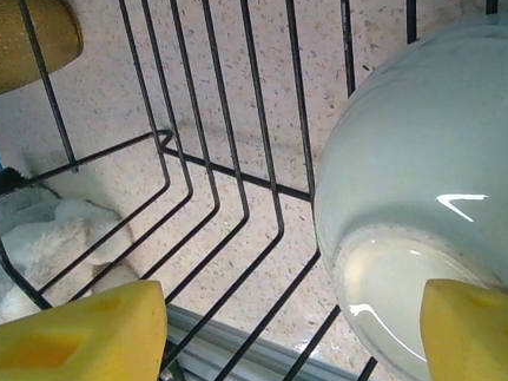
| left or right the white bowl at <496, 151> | right |
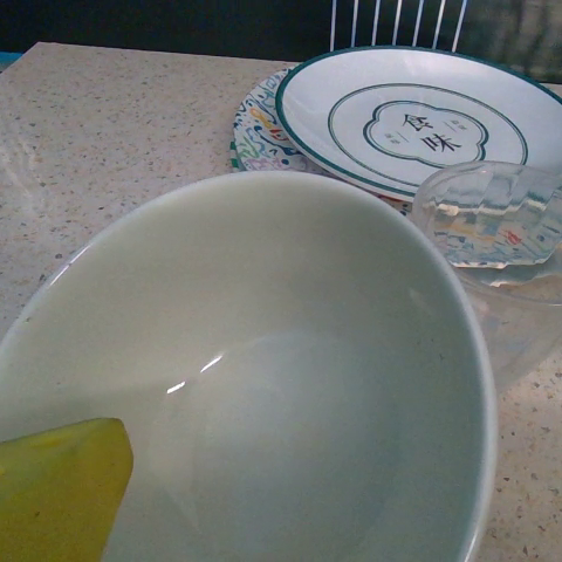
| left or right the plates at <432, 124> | right |
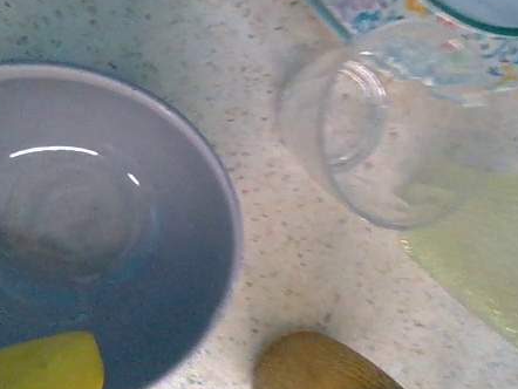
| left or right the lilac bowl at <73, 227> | left |
